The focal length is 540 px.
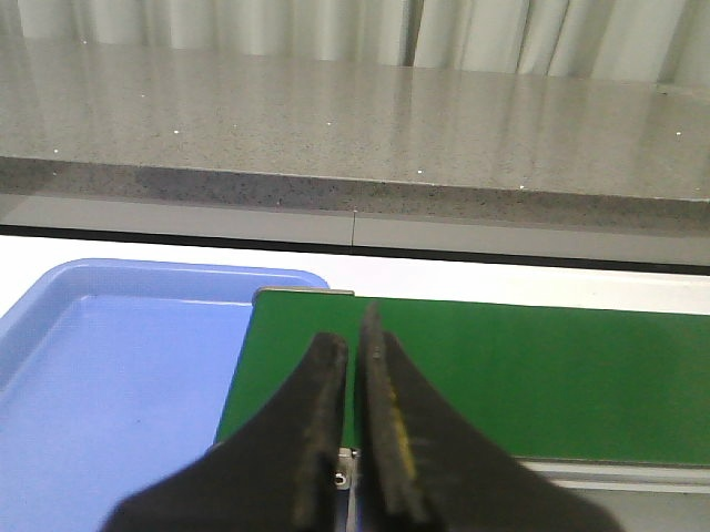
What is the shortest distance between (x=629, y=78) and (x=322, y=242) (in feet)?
2.696

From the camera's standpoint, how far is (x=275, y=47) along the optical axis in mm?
1074

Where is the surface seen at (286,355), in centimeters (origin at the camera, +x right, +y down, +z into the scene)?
(-4.7, 7.8, 37.1)

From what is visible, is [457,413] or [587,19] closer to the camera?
[457,413]

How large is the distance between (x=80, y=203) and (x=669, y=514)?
0.597m

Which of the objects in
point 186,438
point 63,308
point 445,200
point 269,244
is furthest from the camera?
point 269,244

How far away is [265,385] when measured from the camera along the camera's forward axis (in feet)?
1.130

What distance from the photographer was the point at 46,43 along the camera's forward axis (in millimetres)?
1064

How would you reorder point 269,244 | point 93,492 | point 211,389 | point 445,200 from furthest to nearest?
point 269,244, point 445,200, point 211,389, point 93,492

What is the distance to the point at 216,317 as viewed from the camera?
1.660 ft

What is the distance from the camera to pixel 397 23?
1.038 metres

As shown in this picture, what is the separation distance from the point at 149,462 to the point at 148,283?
0.198 metres

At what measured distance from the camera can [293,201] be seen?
591 mm

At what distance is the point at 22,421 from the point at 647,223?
1.960 ft

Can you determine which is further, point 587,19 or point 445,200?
point 587,19

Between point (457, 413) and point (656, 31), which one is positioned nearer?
point (457, 413)

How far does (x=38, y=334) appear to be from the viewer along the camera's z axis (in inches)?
18.17

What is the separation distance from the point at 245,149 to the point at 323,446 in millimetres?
590

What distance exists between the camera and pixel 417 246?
24.37 inches

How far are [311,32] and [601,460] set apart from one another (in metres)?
0.947

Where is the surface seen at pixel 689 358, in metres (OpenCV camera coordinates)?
(0.235, 0.083, 0.387)

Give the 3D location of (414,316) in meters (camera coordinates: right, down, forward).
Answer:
(0.045, 0.057, 0.415)

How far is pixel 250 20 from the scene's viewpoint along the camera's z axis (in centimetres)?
104.3
